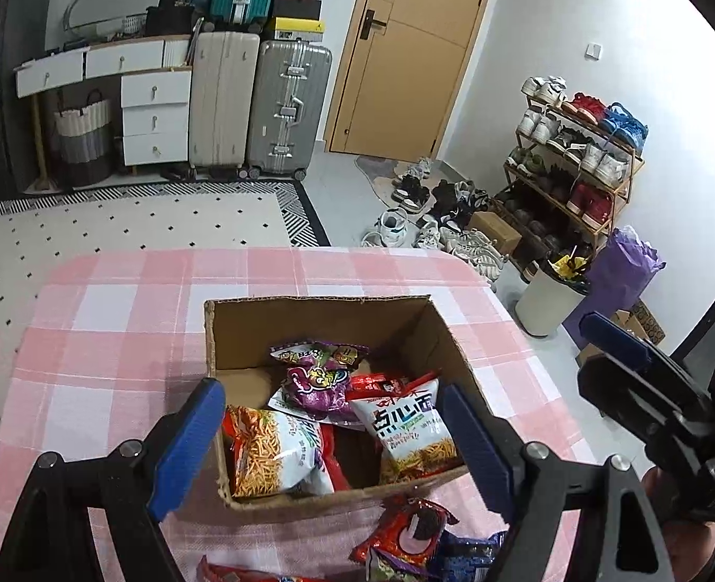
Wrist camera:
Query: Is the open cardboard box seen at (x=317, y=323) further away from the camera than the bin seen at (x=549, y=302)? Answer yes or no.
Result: no
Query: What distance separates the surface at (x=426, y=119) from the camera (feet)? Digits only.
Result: 9.3
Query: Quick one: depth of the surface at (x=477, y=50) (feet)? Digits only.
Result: 8.0
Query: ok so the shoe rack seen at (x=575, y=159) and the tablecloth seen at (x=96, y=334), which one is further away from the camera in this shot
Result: shoe rack
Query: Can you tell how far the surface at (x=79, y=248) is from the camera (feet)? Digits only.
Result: 3.8
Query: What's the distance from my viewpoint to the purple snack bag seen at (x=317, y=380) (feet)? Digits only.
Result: 1.1
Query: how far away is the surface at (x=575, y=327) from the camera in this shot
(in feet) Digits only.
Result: 5.4
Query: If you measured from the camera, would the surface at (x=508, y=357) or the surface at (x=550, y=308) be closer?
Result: surface at (x=508, y=357)
